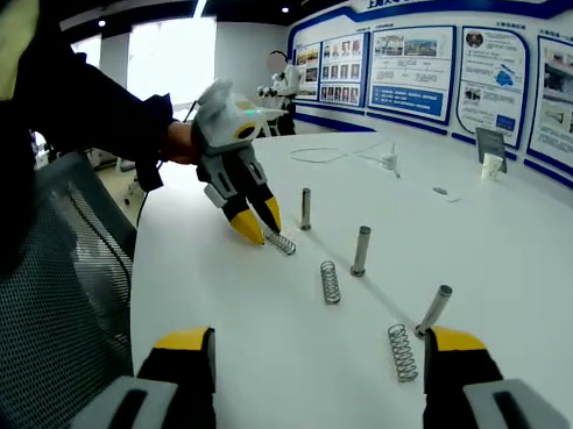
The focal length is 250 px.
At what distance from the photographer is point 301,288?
0.792 feet

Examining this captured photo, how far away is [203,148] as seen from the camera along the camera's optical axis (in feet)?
0.909

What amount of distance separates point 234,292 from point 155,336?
0.309ft

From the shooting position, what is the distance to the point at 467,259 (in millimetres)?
264

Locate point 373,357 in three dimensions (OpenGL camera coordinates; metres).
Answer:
(0.066, -0.116, -0.165)

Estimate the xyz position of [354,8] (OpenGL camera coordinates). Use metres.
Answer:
(0.804, 2.848, -2.389)

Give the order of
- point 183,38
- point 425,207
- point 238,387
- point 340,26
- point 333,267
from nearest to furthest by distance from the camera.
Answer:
point 238,387, point 333,267, point 425,207, point 340,26, point 183,38

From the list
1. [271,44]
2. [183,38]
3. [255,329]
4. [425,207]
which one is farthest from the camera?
[271,44]

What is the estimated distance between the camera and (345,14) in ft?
8.456

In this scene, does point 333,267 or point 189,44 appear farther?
point 189,44

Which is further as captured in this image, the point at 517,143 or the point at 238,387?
the point at 517,143

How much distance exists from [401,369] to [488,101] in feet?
7.483

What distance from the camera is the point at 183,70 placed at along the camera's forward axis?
3.688 m

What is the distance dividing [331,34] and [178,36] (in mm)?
2775

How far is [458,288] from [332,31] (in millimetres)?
3965

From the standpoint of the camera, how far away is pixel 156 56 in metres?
3.346

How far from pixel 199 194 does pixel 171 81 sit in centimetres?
449.2

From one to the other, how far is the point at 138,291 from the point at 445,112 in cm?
253.7

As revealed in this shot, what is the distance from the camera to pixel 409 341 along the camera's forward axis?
173 millimetres

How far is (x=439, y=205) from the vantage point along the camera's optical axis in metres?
0.416

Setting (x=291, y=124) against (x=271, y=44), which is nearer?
(x=291, y=124)

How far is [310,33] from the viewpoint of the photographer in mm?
3423

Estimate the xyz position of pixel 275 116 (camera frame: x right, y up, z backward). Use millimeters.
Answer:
(-127, 946, -2254)
